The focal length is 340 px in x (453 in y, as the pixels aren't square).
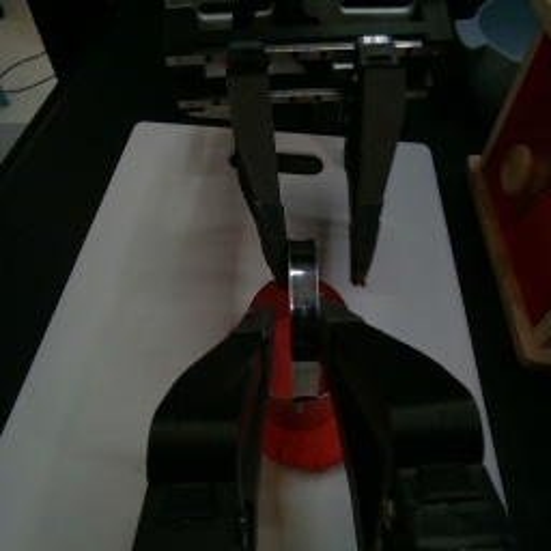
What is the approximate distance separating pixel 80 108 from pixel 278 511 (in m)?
0.359

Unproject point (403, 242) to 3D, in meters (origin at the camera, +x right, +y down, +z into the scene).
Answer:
(0.102, -0.020, 0.264)

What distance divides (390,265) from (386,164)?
0.307 feet

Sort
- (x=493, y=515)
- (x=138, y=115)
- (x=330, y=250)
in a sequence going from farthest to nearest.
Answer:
(x=138, y=115) > (x=330, y=250) > (x=493, y=515)

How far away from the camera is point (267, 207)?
17.3cm

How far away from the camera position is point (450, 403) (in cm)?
7.2

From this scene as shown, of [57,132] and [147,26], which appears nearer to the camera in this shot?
[57,132]

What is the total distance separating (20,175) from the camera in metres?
0.305

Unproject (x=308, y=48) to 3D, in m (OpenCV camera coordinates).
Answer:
(0.018, -0.086, 0.168)

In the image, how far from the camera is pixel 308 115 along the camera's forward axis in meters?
0.348

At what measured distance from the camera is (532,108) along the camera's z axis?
9.39 inches

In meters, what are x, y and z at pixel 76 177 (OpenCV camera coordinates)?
(-0.179, -0.067, 0.303)

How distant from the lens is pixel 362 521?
0.098 metres

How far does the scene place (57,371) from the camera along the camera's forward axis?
0.213m

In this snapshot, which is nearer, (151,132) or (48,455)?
(48,455)

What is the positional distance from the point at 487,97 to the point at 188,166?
305 millimetres

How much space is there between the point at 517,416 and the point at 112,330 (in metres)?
0.257

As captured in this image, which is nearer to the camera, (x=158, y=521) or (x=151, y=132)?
(x=158, y=521)

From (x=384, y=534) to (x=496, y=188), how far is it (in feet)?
0.880

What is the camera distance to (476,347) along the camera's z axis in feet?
0.724

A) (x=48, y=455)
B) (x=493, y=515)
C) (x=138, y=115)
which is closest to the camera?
(x=493, y=515)

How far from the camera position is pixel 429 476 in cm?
7.0

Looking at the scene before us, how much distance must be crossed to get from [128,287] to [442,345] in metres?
0.220
